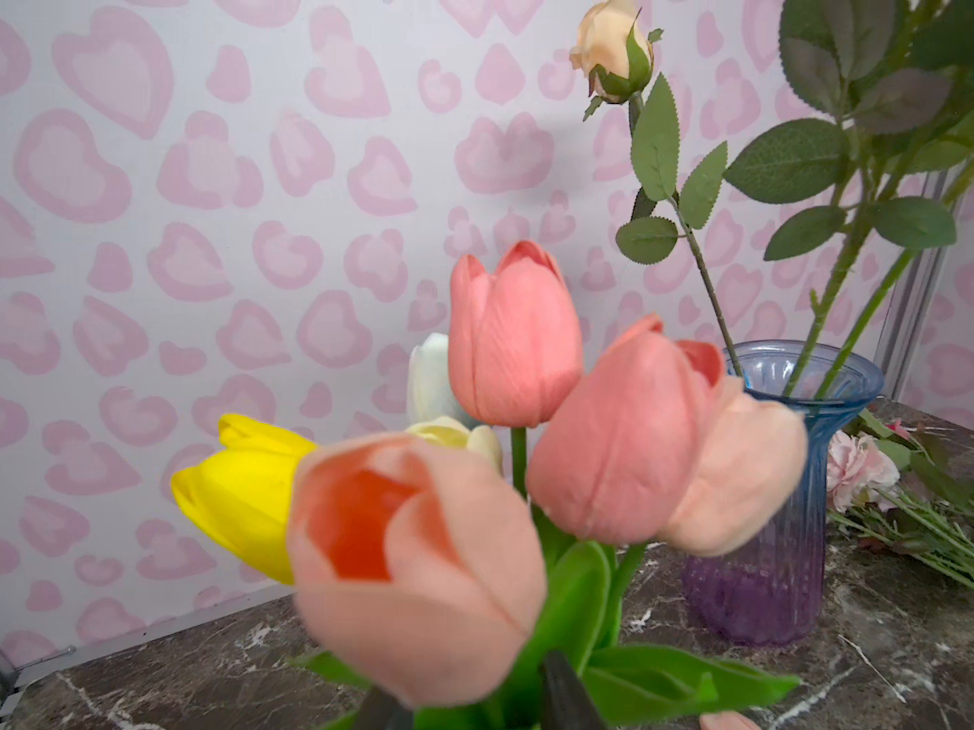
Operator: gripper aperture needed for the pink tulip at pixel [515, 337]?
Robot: About 3.1 centimetres.
